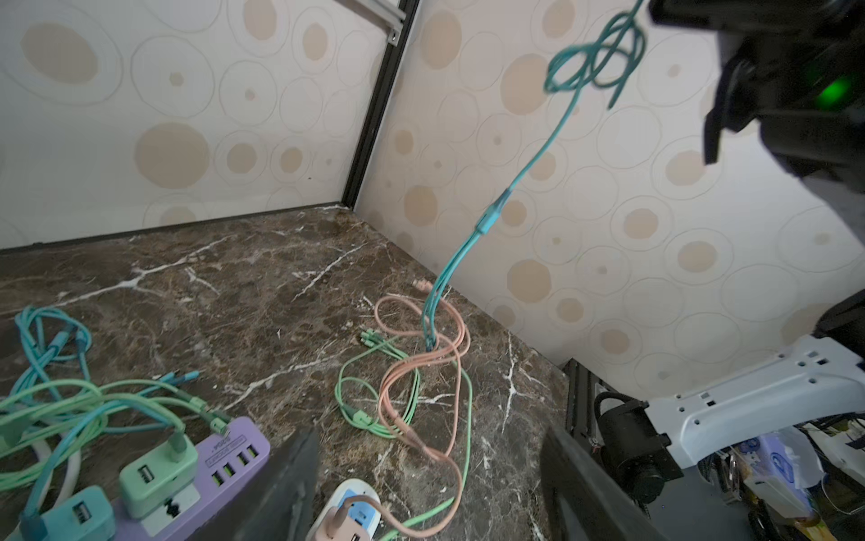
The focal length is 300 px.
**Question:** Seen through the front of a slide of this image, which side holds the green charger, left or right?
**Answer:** left

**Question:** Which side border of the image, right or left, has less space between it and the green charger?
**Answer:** left

